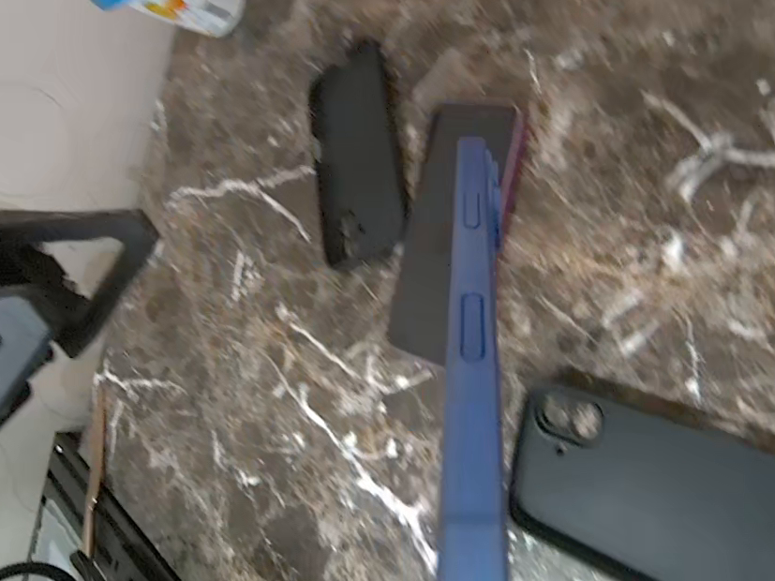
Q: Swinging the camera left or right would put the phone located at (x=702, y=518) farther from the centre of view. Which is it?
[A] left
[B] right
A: A
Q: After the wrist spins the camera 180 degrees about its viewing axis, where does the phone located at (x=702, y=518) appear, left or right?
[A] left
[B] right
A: A
